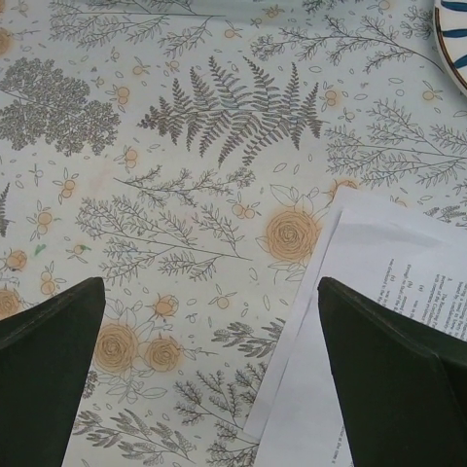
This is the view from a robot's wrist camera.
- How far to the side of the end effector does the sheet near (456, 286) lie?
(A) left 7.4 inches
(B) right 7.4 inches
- B
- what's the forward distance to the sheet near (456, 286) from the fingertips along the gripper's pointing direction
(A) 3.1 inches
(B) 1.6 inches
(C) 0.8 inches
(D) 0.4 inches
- A
